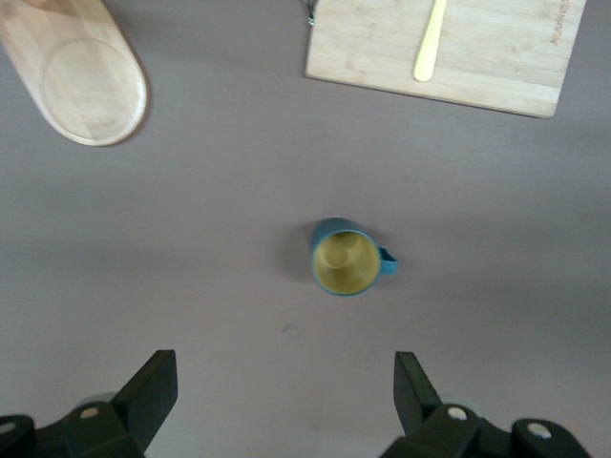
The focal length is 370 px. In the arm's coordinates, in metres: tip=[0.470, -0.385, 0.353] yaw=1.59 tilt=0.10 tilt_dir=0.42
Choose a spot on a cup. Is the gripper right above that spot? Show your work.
Cup: at (348, 261)
Where the gripper would land: (290, 231)
Error right in the image ≈ 0.080 m
Error up in the image ≈ -0.045 m
Image right, in the arm's axes = (cos(yaw), sin(yaw)) = (cos(1.59), sin(1.59)) = (-0.019, 1.000)
Image up, in the arm's axes = (-sin(yaw), cos(yaw)) = (-1.000, -0.019)
Move = error right × image right + error up × image up = 0.080 × (-0.019, 1.000) + (-0.045) × (-1.000, -0.019) = (0.043, 0.081) m
Goal = tip + move = (0.470, -0.385) + (0.043, 0.081) = (0.513, -0.304) m
Length of the move = √(0.043² + 0.081²) = 0.092 m
Lined up (within 0.02 m)? 0.092 ≥ 0.02, so no
